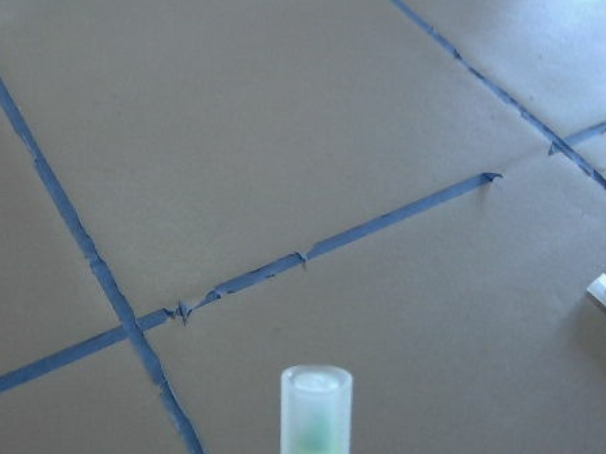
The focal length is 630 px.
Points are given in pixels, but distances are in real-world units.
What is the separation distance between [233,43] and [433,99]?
7.43 inches

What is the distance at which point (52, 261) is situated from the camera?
401 millimetres

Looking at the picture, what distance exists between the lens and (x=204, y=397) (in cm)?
35.6

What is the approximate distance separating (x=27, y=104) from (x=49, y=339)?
0.714 ft

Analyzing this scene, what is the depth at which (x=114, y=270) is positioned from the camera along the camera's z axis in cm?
40.4

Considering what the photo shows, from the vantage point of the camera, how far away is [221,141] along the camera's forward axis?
19.70 inches

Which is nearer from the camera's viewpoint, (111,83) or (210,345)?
(210,345)

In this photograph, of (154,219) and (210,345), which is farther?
(154,219)

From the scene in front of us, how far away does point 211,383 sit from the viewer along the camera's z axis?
0.363 metres

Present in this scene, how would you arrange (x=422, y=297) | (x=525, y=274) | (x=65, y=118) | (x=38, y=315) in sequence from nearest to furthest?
(x=38, y=315) < (x=422, y=297) < (x=525, y=274) < (x=65, y=118)

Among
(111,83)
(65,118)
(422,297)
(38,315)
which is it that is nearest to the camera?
(38,315)

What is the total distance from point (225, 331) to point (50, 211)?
0.152 m

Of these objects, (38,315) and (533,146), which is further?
(533,146)

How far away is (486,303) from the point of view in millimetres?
436

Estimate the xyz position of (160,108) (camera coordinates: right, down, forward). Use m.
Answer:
(-0.116, -0.096, 0.514)

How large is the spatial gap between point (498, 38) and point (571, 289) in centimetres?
31.1

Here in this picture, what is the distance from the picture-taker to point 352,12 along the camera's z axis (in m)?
0.651

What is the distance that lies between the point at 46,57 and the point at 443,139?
0.343 m

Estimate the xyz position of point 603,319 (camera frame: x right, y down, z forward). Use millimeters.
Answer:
(208, 64, 443)

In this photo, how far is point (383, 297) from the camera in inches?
16.73

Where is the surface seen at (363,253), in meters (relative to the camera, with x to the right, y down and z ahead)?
(0.042, 0.019, 0.447)

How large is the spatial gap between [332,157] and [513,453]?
0.255 m

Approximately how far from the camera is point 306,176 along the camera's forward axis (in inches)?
19.26
